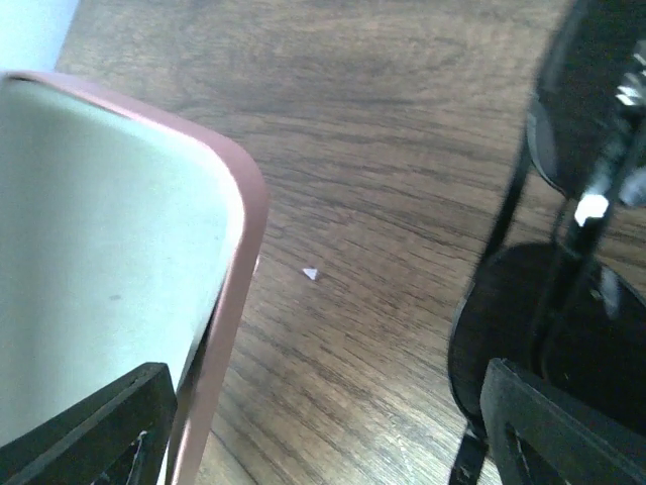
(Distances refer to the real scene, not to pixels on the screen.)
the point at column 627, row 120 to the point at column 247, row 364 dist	0.179 m
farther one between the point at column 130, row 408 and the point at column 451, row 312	the point at column 451, row 312
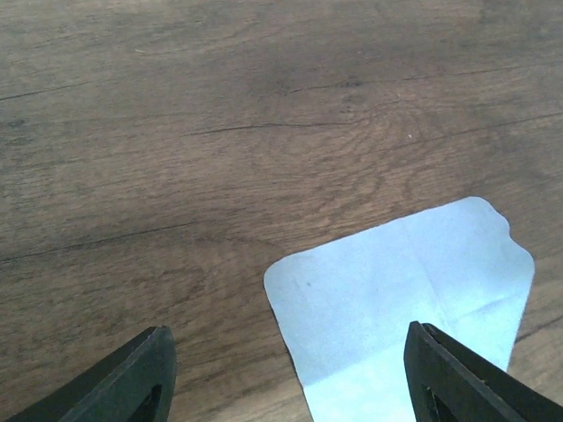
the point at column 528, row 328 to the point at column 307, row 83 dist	0.171 m
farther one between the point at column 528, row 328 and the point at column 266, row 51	the point at column 266, row 51
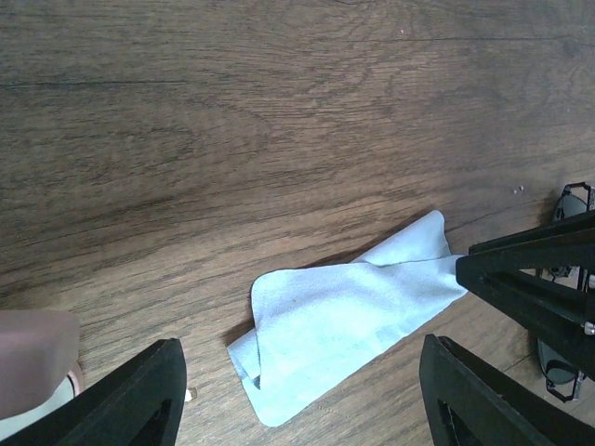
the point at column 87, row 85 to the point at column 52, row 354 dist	0.105 m
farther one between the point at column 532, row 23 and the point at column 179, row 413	the point at column 532, row 23
